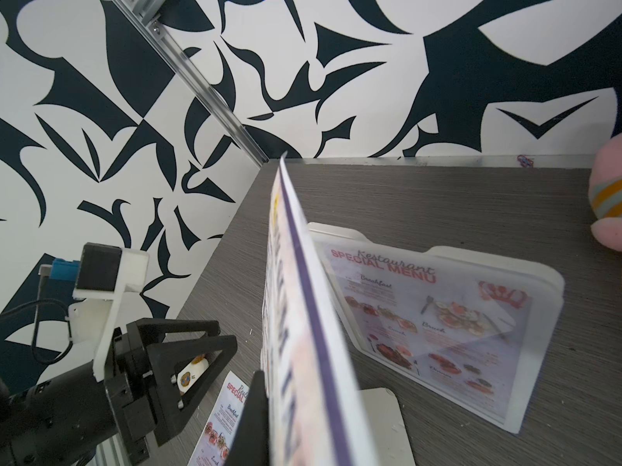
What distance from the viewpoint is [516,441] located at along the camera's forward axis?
271mm

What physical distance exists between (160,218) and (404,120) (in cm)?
56.2

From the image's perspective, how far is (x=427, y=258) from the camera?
17.5 cm

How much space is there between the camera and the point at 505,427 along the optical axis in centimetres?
26.9

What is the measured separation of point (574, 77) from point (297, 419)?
17.35 inches

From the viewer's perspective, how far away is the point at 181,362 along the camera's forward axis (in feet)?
0.637

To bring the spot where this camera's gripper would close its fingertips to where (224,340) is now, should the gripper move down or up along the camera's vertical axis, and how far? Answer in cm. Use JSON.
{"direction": "down", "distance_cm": 3.9}

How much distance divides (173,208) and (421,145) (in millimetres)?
564

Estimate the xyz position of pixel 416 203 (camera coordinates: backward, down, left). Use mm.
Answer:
(-447, -44, -166)

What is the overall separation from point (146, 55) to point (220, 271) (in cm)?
47.4

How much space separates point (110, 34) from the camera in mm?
468

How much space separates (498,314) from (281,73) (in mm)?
489

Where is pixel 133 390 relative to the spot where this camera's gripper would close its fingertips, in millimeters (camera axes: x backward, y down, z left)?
(-79, 55, 117)

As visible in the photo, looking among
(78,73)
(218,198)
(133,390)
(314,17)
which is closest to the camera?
(133,390)

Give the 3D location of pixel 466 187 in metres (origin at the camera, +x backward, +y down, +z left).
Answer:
(-0.419, -0.062, -0.224)

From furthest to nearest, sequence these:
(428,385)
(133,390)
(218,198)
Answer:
1. (218,198)
2. (428,385)
3. (133,390)

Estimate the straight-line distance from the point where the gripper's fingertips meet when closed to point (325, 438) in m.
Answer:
0.043

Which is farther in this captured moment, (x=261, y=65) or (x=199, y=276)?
(x=199, y=276)

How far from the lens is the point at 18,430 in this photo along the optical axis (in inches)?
5.70

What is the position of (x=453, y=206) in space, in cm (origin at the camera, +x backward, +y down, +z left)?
(-41.6, -3.6, -20.5)

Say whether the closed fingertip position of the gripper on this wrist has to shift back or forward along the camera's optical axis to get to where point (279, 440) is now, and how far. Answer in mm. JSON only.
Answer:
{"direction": "back", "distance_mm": 33}

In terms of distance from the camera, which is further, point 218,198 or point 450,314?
point 218,198

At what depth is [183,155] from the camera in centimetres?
61.7

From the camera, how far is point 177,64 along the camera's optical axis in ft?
1.819

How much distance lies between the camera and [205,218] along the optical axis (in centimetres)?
69.2

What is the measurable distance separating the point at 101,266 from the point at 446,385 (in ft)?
1.091

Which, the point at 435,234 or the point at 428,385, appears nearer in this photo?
the point at 428,385
